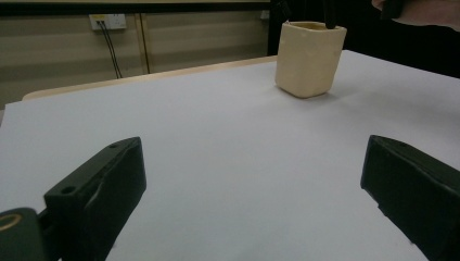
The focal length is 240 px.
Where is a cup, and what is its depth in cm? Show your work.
Pixel: (309, 58)
Edges: (278, 53), (338, 65)
Apparent size = √((338 − 278)² + (65 − 53)²) = 61 px
True size ≈ 9.8 cm
Depth = focal length × true size / apparent size = 240 × 9.8 / 61 = 38.6 cm
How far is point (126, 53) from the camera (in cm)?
137.4
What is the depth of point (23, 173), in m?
0.229
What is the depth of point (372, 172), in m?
0.092
